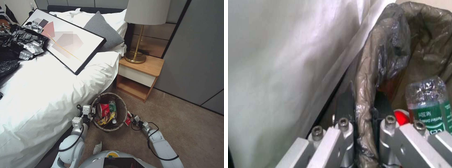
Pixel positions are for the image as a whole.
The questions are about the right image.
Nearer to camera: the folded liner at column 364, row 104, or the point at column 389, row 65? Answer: the folded liner at column 364, row 104
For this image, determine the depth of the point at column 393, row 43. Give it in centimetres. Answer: approx. 13.3 centimetres
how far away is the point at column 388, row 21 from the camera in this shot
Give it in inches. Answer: approx. 5.2 inches
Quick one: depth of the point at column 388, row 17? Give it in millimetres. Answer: approx. 138 millimetres
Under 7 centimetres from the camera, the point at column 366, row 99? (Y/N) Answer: N
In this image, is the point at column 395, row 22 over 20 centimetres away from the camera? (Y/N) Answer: N
